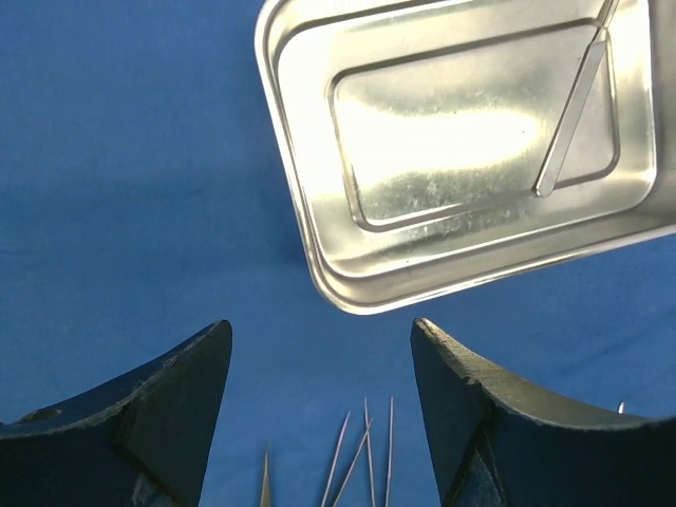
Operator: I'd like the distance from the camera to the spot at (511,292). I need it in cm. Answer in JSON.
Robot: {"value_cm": 26.6}
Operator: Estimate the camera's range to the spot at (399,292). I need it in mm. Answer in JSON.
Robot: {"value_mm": 221}
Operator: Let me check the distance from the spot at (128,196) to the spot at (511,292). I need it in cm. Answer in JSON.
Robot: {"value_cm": 23.9}
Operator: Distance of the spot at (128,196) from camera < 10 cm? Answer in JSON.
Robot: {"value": false}
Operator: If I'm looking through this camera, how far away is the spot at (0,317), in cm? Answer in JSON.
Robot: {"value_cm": 23.1}
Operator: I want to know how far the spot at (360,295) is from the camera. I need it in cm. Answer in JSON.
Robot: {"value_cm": 22.4}
